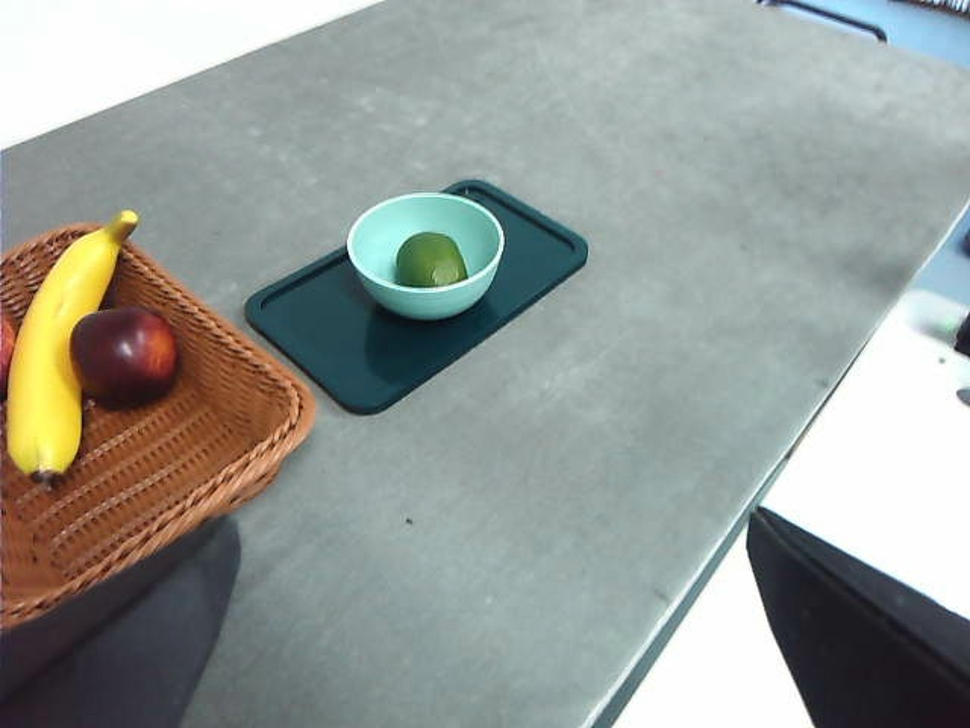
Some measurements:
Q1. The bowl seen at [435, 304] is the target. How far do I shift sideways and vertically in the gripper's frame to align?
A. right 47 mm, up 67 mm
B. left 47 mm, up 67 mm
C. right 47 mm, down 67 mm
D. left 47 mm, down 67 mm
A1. D. left 47 mm, down 67 mm

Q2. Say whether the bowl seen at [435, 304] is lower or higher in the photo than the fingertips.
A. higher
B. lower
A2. A. higher

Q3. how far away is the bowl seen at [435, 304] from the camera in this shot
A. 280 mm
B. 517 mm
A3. B. 517 mm

